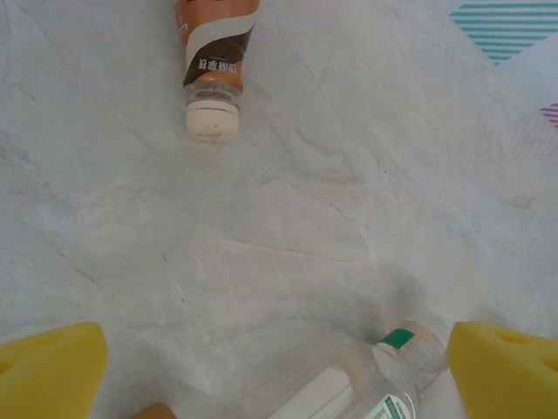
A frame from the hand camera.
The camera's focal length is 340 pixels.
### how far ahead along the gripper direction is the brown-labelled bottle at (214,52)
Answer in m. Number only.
0.153

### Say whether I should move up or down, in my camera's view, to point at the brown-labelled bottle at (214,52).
up

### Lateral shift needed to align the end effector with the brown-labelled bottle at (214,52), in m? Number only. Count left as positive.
+0.036

